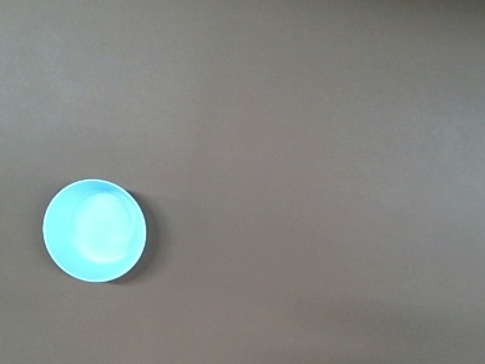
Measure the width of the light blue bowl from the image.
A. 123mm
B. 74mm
A
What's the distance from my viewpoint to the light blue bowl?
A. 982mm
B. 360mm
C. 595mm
C
